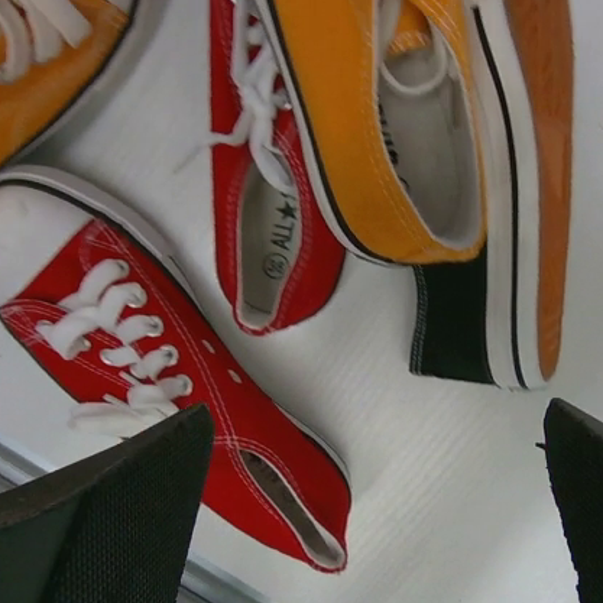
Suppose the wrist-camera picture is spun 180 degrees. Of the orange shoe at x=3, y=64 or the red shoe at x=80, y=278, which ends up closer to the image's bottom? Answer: the orange shoe
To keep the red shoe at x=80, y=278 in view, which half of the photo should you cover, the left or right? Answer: right
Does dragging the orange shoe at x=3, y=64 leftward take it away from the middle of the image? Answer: yes
